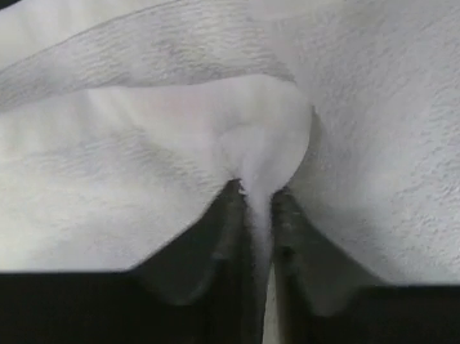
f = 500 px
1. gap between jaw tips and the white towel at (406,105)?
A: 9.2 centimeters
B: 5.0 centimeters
B
